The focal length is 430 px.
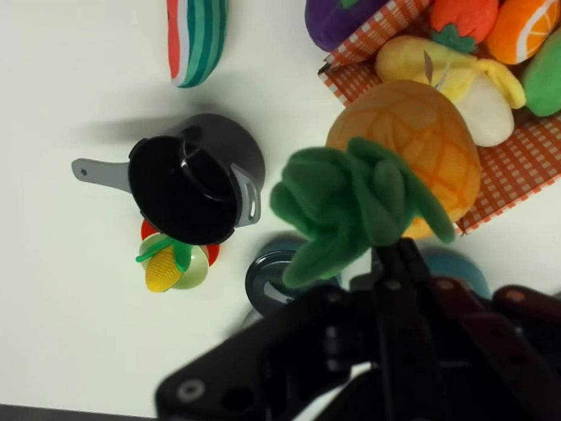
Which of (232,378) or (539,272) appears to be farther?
(539,272)

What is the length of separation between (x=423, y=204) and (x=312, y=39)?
256mm

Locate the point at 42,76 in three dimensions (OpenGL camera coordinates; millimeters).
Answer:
(-250, 142, -475)

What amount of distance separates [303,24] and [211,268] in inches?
12.22

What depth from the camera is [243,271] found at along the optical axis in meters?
0.542

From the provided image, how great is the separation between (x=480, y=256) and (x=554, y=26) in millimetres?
237

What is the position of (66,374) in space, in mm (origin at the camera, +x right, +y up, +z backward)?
(-346, -267, -726)

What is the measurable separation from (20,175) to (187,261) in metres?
0.236

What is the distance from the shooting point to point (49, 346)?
698 mm

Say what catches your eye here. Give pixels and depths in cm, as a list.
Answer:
- yellow toy corn cob [163, 272]: 47.3 cm
- grey handle [249, 198]: 39.4 cm

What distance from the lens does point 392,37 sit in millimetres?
356

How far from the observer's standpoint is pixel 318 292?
11.9 cm

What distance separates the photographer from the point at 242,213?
40.2cm

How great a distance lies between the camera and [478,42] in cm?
34.6

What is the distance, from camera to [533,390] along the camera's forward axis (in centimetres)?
7.4

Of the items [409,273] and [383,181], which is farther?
[383,181]

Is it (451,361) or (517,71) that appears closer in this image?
(451,361)

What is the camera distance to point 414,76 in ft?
1.119
